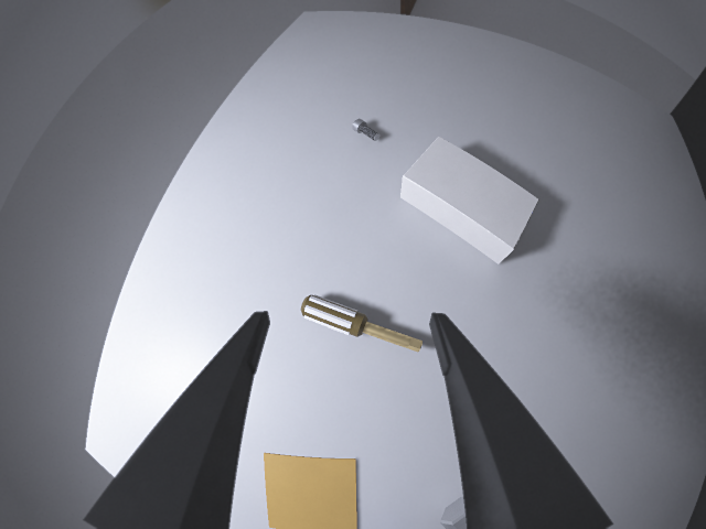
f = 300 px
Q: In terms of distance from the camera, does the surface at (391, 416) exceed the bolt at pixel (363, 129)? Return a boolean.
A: False
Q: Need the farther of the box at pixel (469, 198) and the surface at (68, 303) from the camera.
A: The surface at (68, 303) is more distant.
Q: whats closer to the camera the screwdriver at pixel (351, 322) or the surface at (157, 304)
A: The screwdriver at pixel (351, 322).
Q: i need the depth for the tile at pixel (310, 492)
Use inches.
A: I'd say 7.9 in.
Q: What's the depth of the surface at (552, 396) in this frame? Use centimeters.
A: Roughly 20.9 cm from the viewpoint.
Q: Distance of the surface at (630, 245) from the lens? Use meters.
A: Roughly 0.246 m from the viewpoint.
